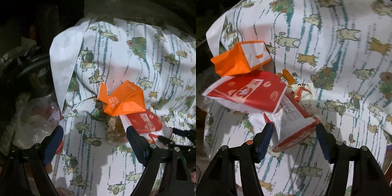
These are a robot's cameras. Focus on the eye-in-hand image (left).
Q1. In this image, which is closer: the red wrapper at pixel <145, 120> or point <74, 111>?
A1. The red wrapper at pixel <145, 120>

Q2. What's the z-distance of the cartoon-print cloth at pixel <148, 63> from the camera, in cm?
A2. 24.2 centimeters

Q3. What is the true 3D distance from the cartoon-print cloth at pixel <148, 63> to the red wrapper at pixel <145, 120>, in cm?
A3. 17.4 centimeters

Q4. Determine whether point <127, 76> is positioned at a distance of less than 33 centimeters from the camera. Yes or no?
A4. Yes

